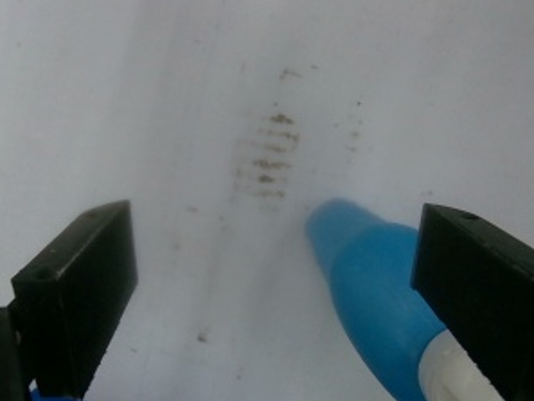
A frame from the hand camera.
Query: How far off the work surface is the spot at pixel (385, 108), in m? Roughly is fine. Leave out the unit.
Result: 0.00
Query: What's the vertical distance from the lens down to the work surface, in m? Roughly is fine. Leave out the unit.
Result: 0.30
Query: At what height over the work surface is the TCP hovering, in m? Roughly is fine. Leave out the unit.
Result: 0.18
